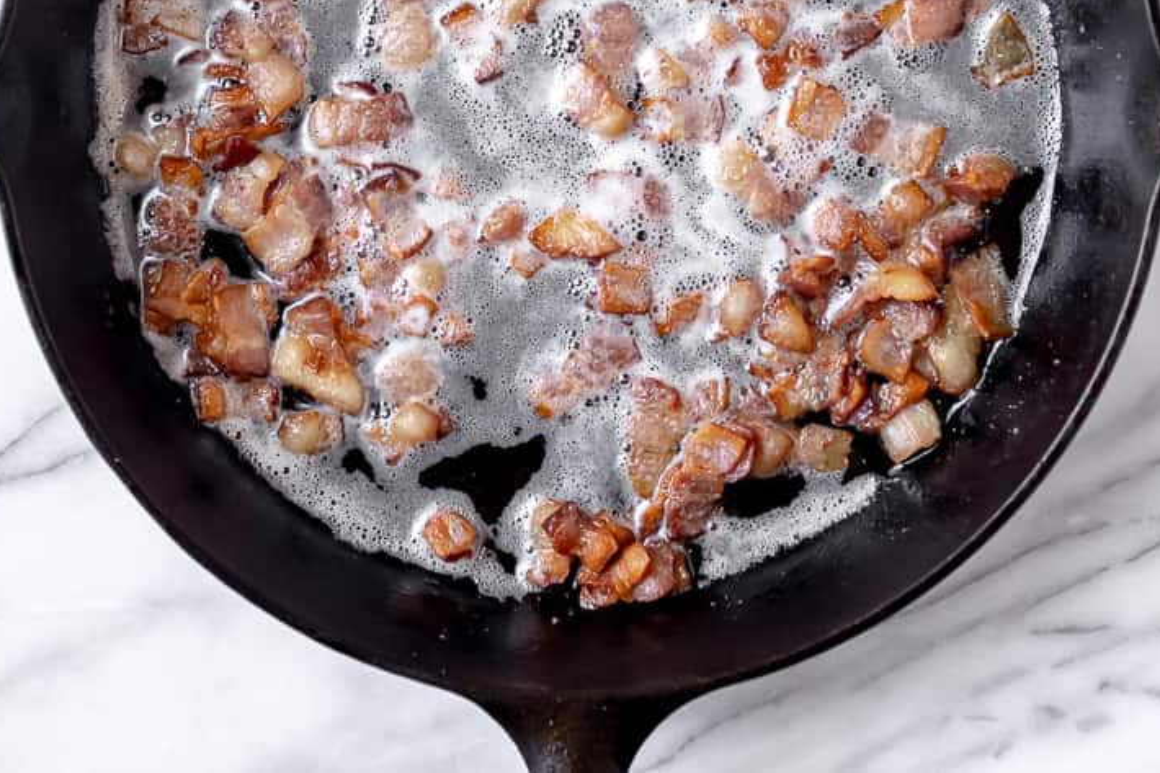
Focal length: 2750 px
How long is the crispy bacon bit at (652, 432) physically? Answer in a sentence.
The longest side of the crispy bacon bit at (652, 432) is approximately 0.031 m.
Compute the depth of the crispy bacon bit at (652, 432) in camera coordinates. Answer in a sentence.
From the viewpoint of this photo, the crispy bacon bit at (652, 432) is 0.708 m away.
open gripper how much for the crispy bacon bit at (652, 432)? Answer in a sentence.
A gripper closing on the crispy bacon bit at (652, 432) needs an opening of about 0.014 m.
what depth is the skillet interior at
Answer in a sentence.
The skillet interior lies at roughly 0.712 m from the camera.
